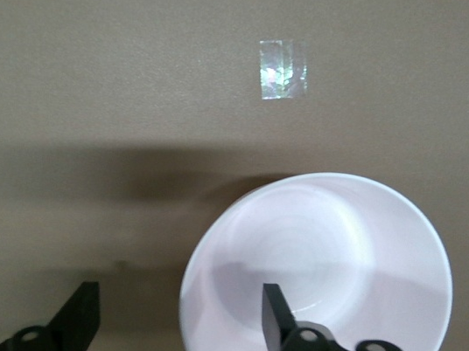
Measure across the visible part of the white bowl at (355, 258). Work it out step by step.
Actual size: about 12.1 cm
Edge pixels: (185, 273), (450, 271)
Apparent size = sqrt((450 - 185)^2 + (273 - 271)^2) = 265 px
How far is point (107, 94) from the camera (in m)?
0.168
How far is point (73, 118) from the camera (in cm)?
16.9
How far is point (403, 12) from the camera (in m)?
0.168
